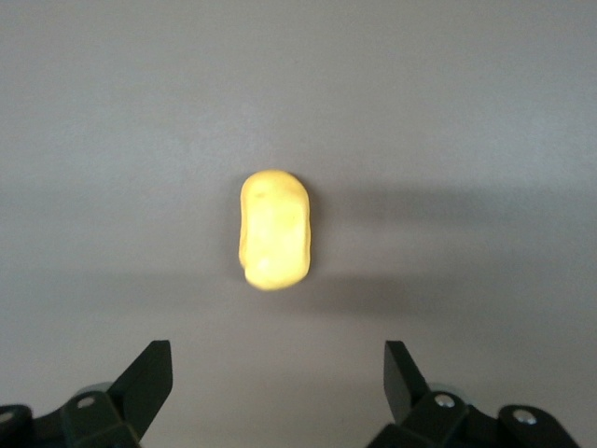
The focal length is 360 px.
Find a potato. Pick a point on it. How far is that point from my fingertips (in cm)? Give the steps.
Where the fingertips would meet: at (278, 364), depth ~ 16.4 cm
Potato: at (274, 230), depth ~ 25.6 cm
Forward = object depth - fingertip depth = 25.6 - 16.4 = 9.2 cm
Right of the fingertips ~ -0.8 cm
Down from the fingertips ~ -6.1 cm
Distance = sqrt(forward**2 + right**2 + down**2) = sqrt(9.2**2 + (-0.8)**2 + (-6.1)**2) = 11.1 cm
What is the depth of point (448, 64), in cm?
28.2
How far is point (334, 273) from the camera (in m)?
0.31
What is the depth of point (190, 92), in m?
0.29
